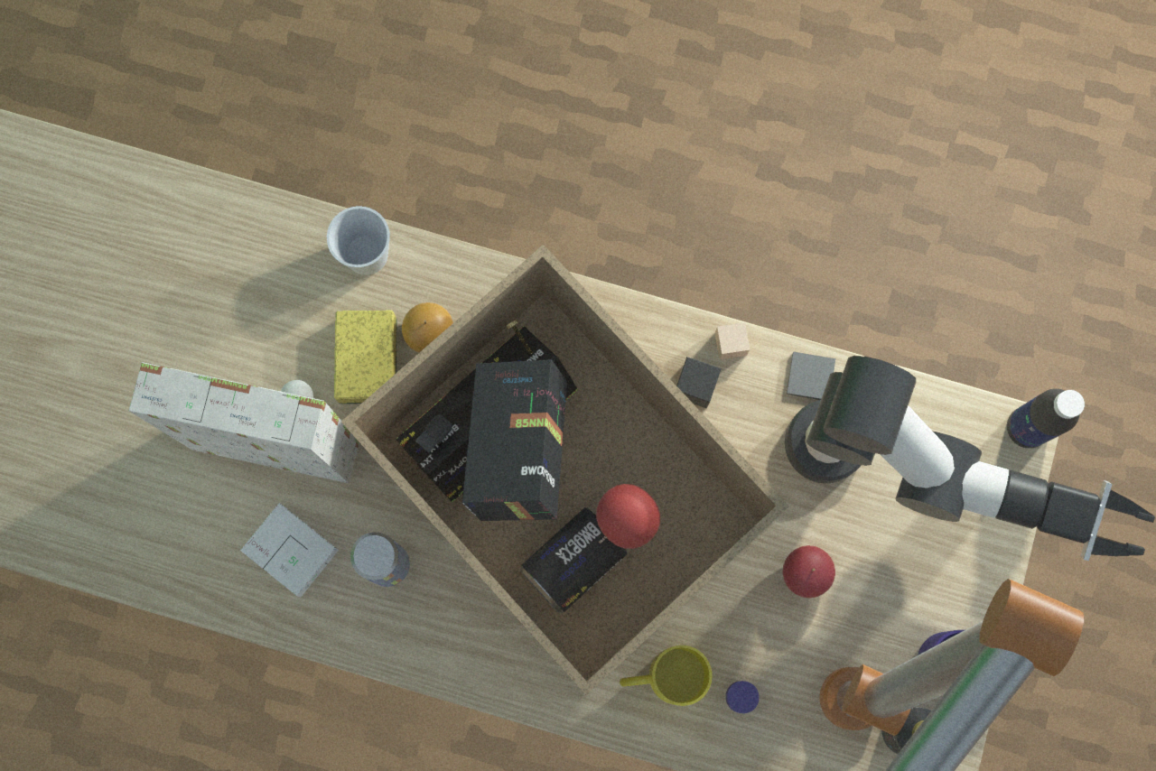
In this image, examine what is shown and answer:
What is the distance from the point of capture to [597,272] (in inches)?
112.32

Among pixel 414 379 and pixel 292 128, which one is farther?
pixel 292 128

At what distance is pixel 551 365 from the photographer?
5.734 ft

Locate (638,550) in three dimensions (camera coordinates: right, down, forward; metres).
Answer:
(0.073, 0.196, 1.878)

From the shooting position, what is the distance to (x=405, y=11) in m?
2.944

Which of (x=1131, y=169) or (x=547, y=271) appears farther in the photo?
(x=1131, y=169)

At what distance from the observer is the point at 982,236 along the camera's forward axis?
2868mm

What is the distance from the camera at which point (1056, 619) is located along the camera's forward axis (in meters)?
1.189

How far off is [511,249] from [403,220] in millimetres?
205

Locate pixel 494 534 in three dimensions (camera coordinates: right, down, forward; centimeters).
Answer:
(-10.0, 17.7, 188.1)

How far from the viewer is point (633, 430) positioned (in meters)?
1.905

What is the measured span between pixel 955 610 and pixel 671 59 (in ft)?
4.593

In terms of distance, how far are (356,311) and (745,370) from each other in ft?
1.564

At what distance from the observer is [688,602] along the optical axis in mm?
1870

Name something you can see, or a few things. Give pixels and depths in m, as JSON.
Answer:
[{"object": "box", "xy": [246, 422], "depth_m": 1.626}, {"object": "bottle", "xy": [1045, 417], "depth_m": 1.781}]

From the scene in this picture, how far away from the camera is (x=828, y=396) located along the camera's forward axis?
171.2 cm

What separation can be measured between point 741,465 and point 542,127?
1.325m

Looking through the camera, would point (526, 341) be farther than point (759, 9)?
No
